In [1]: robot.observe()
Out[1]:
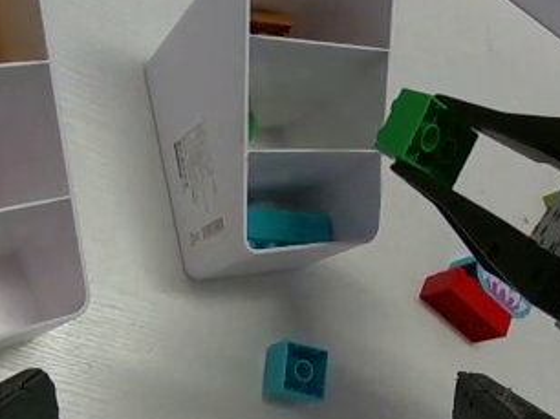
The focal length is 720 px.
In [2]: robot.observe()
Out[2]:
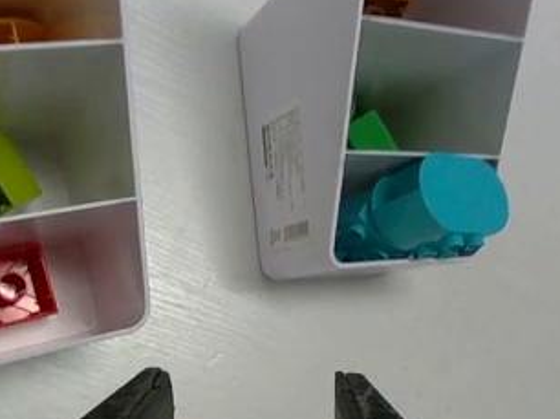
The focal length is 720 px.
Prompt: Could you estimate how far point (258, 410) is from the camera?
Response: Around 37 cm.

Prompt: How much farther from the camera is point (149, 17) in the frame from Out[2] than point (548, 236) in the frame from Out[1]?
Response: 6 cm.

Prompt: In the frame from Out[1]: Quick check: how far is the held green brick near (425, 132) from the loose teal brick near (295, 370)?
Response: Around 17 cm.

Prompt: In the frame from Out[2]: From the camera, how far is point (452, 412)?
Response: Around 43 cm.

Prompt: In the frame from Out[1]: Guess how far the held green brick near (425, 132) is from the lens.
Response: Around 35 cm.

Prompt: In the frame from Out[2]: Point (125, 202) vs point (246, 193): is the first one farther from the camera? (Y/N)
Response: N.

